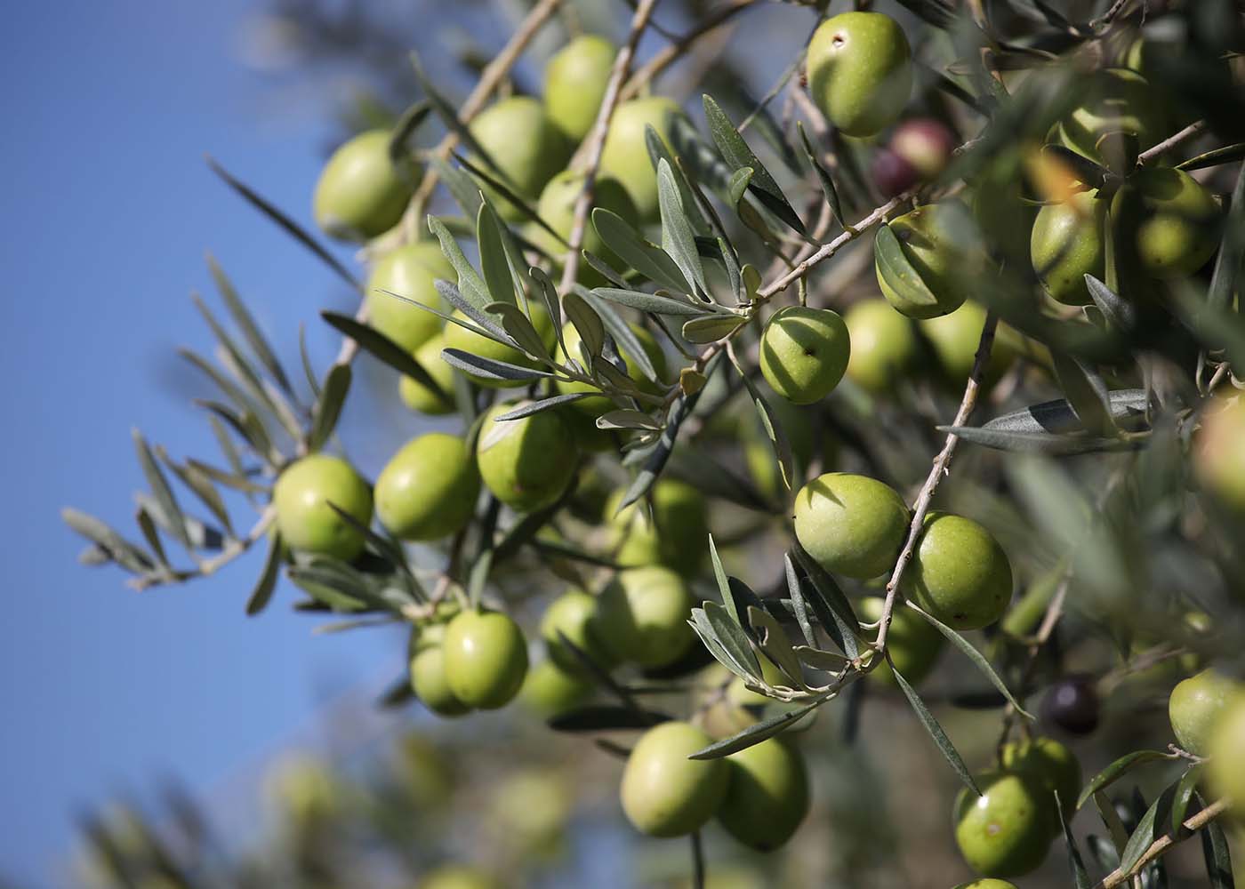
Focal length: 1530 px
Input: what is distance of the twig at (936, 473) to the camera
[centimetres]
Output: 26.5
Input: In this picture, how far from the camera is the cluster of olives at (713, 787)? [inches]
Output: 12.8
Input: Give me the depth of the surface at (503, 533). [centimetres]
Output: 34.6
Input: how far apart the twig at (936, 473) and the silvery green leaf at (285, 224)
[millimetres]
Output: 171
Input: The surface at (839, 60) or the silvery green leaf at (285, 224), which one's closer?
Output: surface at (839, 60)
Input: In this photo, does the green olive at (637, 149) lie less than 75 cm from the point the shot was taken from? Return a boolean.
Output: true
